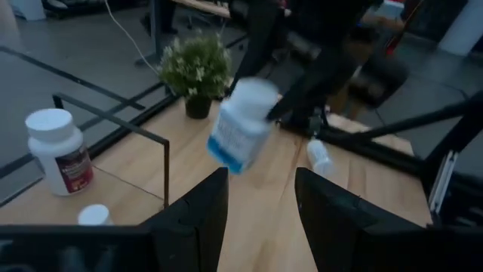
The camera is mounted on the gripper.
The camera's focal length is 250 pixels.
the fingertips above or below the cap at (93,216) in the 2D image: above
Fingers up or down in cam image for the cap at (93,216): down
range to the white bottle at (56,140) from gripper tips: 34.1 centimetres
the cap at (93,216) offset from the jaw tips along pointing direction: 15.2 centimetres
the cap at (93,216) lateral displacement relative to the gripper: left 19.6 centimetres
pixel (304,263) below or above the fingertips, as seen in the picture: below
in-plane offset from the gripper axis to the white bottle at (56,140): left 26.3 centimetres / down 5.8 centimetres
